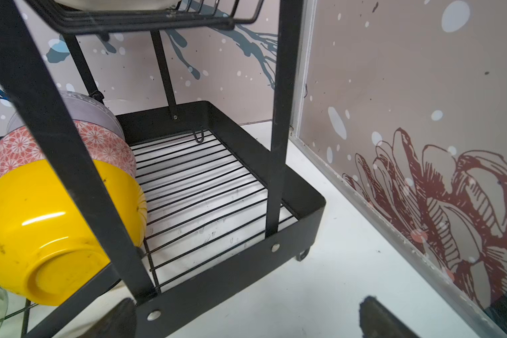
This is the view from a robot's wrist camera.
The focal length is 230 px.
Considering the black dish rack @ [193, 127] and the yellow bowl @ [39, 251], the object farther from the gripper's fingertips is the black dish rack.
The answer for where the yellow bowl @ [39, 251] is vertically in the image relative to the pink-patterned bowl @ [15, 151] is down.
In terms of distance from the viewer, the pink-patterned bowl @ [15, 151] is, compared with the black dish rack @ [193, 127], closer.
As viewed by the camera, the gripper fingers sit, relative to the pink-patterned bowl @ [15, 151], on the right.
